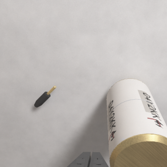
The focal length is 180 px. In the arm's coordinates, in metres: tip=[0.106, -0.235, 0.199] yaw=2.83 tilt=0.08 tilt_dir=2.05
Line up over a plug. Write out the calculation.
Plug: at (44, 97)
Spot straight below the gripper: (97, 58)
Offset right in the image ≈ -0.076 m
Offset up in the image ≈ -0.056 m
Image right, in the arm's axes = (cos(yaw), sin(yaw)) = (cos(2.83), sin(2.83)) = (-0.952, 0.307)
Image up, in the arm's axes = (-sin(yaw), cos(yaw)) = (-0.307, -0.952)
Move = offset right × image right + offset up × image up = -0.076 × (-0.952, 0.307) + (-0.056) × (-0.307, -0.952) = (0.090, 0.030) m
New position = tip + move = (0.106, -0.235) + (0.090, 0.030) = (0.196, -0.205) m
Distance to move = √(0.090² + 0.030²) = 0.095 m
Lined up to begin with (within 0.02 m)? 0.095 ≥ 0.02, so no
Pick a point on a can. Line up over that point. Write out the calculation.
Can: at (137, 128)
Spot straight below the gripper: (97, 58)
Offset right in the image ≈ 0.038 m
Offset up in the image ≈ -0.030 m
Image right, in the arm's axes = (cos(yaw), sin(yaw)) = (cos(2.83), sin(2.83)) = (-0.952, 0.307)
Image up, in the arm's axes = (-sin(yaw), cos(yaw)) = (-0.307, -0.952)
Move = offset right × image right + offset up × image up = 0.038 × (-0.952, 0.307) + (-0.030) × (-0.307, -0.952) = (-0.027, 0.040) m
New position = tip + move = (0.106, -0.235) + (-0.027, 0.040) = (0.079, -0.195) m
Distance to move = √((-0.027)² + 0.040²) = 0.048 m
Lined up to begin with (within 0.02 m)? 0.048 ≥ 0.02, so no
